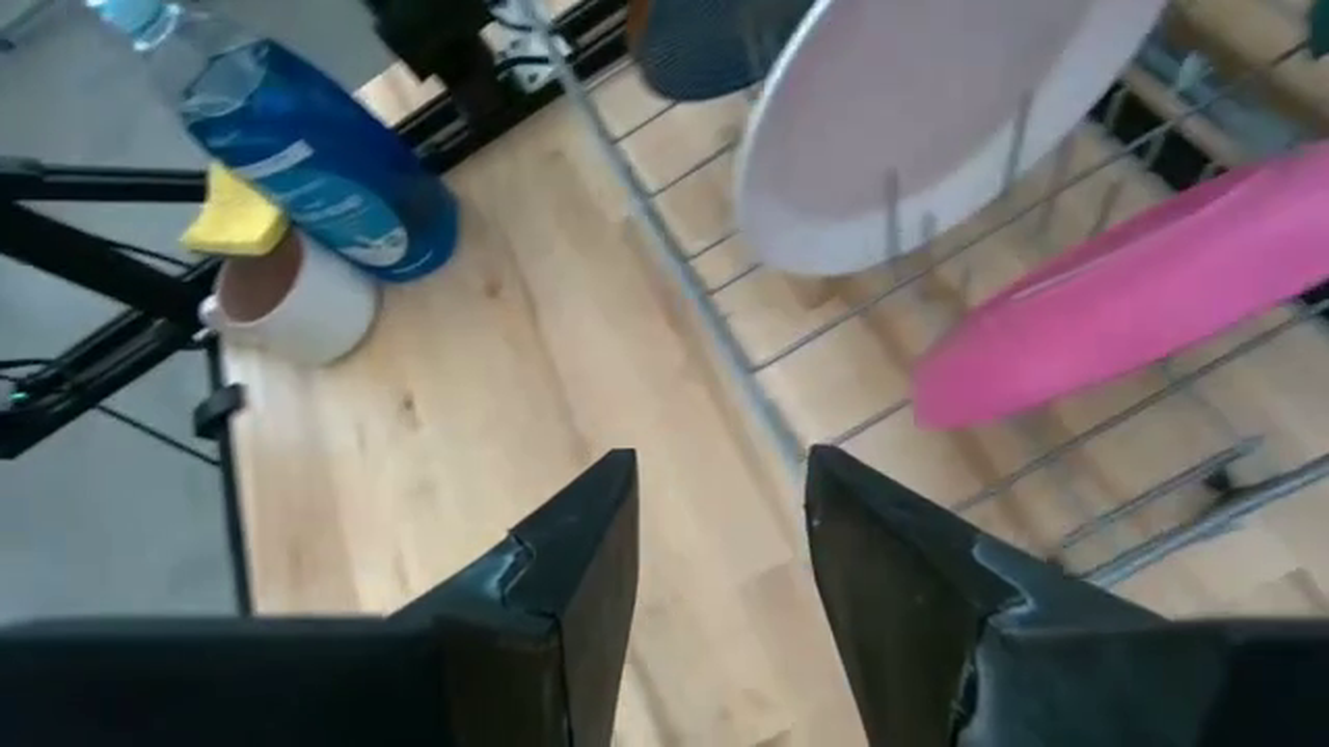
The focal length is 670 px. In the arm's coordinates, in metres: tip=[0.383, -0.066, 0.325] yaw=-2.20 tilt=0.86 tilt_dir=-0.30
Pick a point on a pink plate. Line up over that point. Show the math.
Pink plate: pixel (1163, 281)
Spot straight below the gripper: (883, 627)
Offset right in the picture ≈ 0.111 m
Offset up in the picture ≈ 0.082 m
Picture right, in the arm's axes = (cos(yaw), sin(yaw)) = (cos(-2.20), sin(-2.20)) = (-0.589, -0.808)
Picture up, in the arm's axes = (-sin(yaw), cos(yaw)) = (0.808, -0.589)
Move = offset right × picture right + offset up × picture up = 0.111 × (-0.589, -0.808) + 0.082 × (0.808, -0.589) = (0.001, -0.138) m
New position = tip + move = (0.383, -0.066) + (0.001, -0.138) = (0.384, -0.204) m
Distance to move = √(0.001² + (-0.138)²) = 0.138 m
Lined up before moving (within 0.02 m)? 0.138 ≥ 0.02, so no
